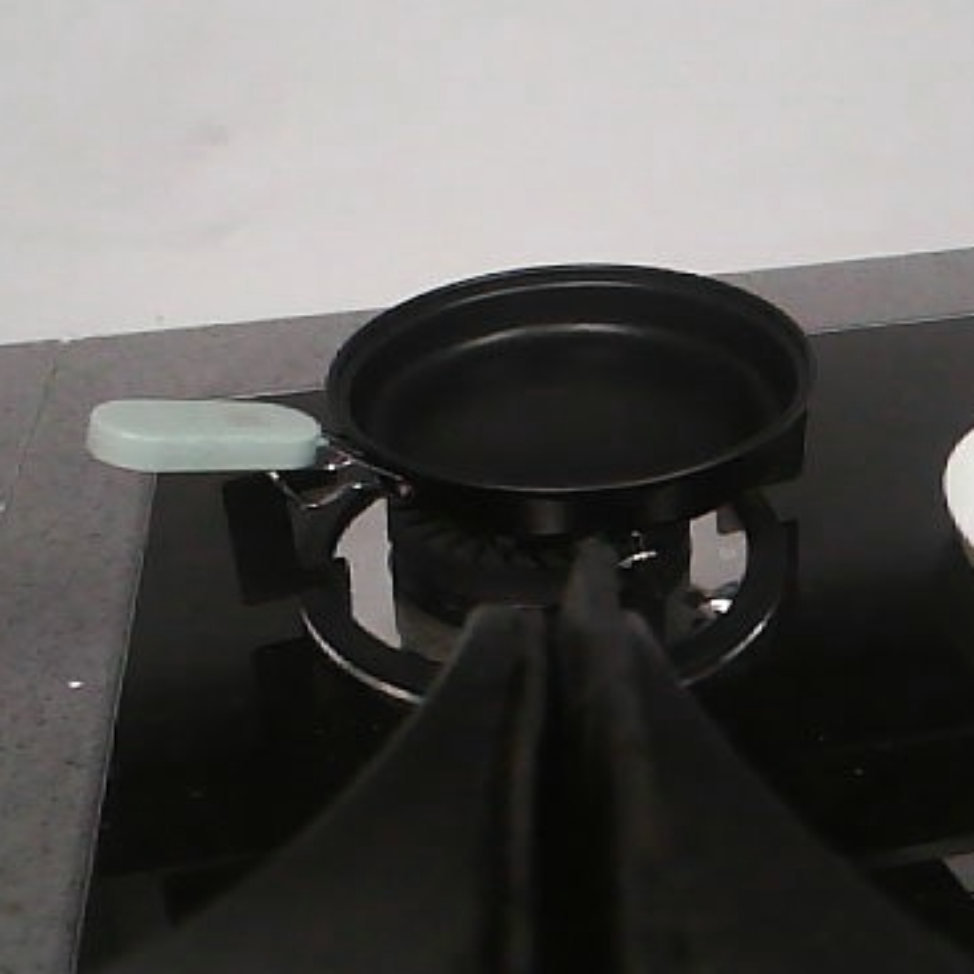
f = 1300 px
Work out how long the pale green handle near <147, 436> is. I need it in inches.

2.6 inches

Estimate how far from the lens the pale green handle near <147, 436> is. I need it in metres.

0.351 metres

